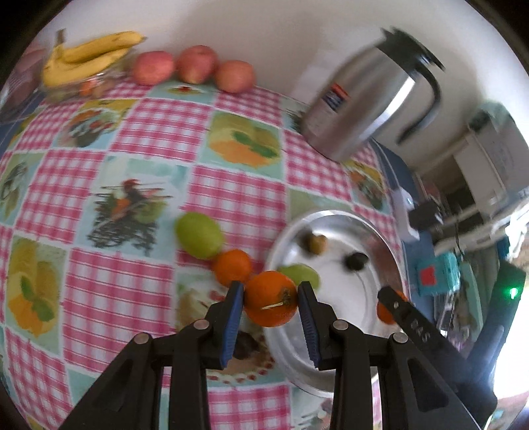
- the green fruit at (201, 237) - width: 4 cm
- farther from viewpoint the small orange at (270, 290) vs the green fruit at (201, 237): the green fruit
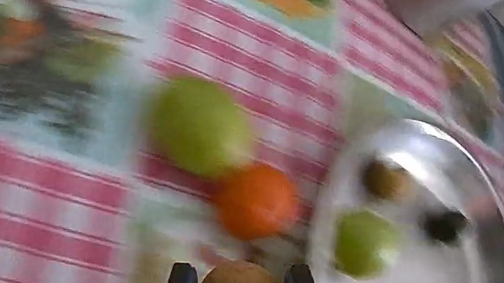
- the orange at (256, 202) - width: 4 cm
